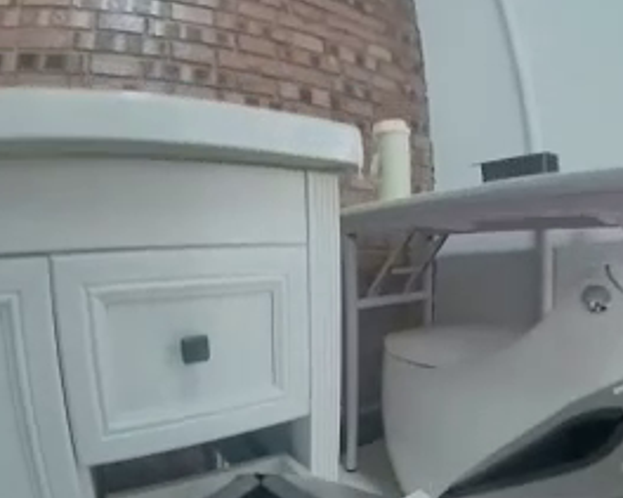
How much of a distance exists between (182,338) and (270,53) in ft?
3.04

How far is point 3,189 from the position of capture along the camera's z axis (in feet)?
0.86

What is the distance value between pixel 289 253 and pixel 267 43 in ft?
2.71

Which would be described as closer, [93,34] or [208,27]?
[93,34]

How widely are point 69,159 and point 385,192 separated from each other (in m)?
0.66

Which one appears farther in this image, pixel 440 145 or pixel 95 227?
pixel 440 145

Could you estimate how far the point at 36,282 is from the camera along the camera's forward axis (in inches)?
10.86

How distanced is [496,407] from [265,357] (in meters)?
0.49

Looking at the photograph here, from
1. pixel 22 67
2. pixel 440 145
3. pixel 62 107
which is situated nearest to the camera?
pixel 62 107

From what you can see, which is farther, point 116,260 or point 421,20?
point 421,20

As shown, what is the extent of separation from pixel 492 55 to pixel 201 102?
1.22 metres

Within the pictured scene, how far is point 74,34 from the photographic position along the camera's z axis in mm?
686

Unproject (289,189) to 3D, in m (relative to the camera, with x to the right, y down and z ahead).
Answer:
(-0.027, -0.073, 0.442)

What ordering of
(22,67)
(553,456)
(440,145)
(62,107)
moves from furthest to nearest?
(440,145) → (22,67) → (62,107) → (553,456)

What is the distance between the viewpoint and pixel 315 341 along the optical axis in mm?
457

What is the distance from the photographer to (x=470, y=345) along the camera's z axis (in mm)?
765

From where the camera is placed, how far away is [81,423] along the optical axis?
28.6cm

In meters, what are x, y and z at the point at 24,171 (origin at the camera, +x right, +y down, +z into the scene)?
(-0.266, -0.084, 0.275)

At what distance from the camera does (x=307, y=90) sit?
1064mm

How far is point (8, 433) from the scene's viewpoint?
0.24 m

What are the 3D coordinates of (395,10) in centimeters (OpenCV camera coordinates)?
(34.7, -95.2, 132.8)

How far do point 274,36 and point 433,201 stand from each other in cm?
72.4

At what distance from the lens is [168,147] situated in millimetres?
336
